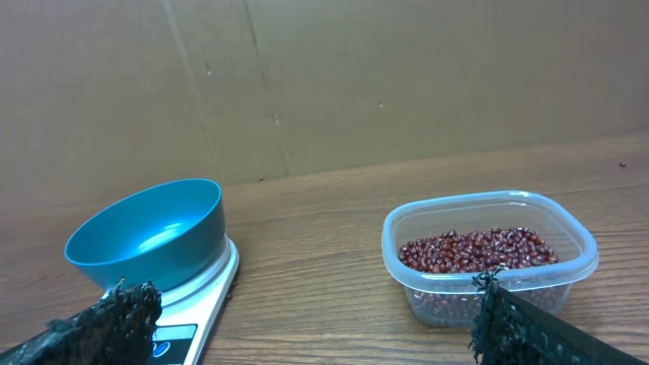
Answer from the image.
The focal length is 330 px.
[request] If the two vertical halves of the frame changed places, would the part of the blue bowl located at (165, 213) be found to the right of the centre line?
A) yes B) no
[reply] A
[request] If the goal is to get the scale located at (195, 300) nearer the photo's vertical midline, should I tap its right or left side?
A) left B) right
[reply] A
